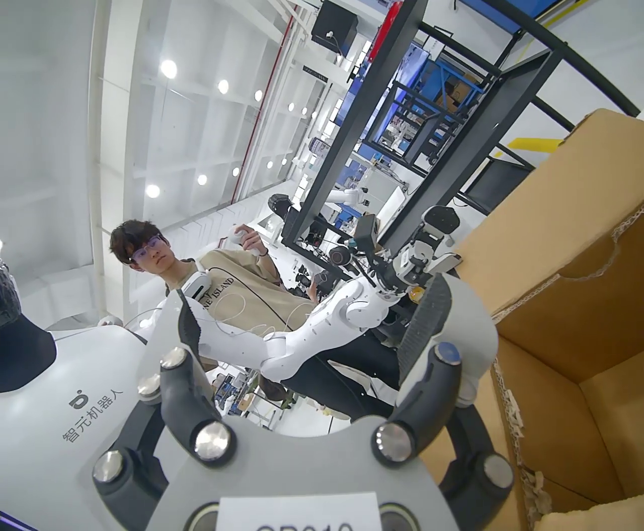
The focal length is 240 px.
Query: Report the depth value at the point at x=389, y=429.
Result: 6.0 centimeters
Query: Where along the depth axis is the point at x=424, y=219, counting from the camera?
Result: 41.3 centimeters
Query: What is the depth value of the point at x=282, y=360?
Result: 61.7 centimeters
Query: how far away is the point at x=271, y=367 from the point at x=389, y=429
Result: 62.0 centimeters
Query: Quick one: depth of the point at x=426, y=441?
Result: 6.1 centimeters
